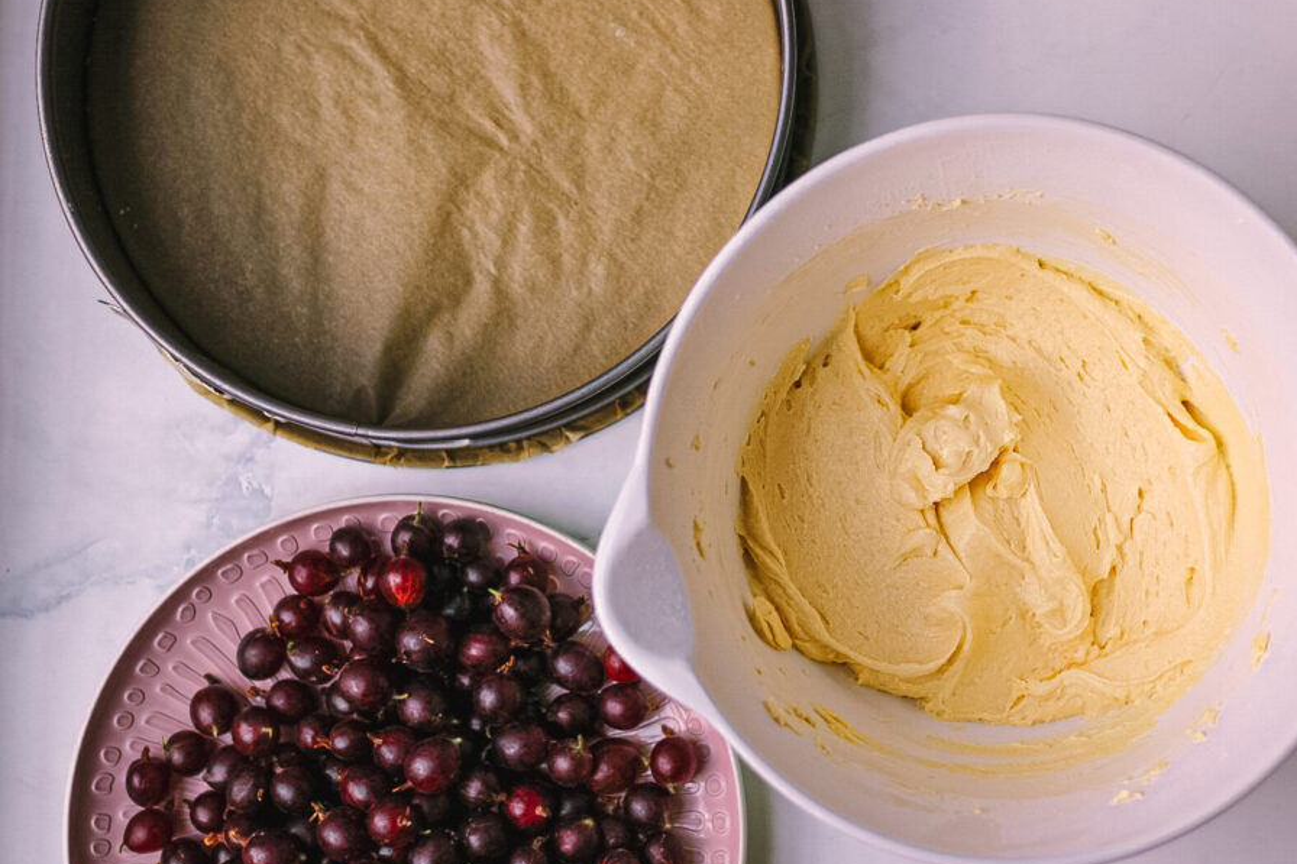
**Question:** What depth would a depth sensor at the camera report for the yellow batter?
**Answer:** About 56.0cm.

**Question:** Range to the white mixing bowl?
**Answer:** Roughly 53.6cm from the viewpoint.

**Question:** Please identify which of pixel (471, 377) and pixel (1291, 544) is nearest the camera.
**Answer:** Pretty sure it's pixel (1291, 544).

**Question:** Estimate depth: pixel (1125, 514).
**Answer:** Its depth is about 55.4cm.

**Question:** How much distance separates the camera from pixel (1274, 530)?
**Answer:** 51.9cm.

